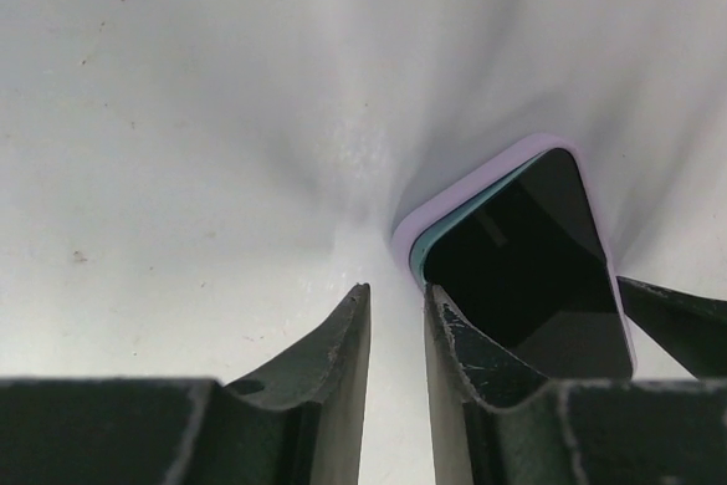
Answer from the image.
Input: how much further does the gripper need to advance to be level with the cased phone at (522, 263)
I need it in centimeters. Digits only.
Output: 2.6
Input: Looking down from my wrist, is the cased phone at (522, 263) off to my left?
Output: nope
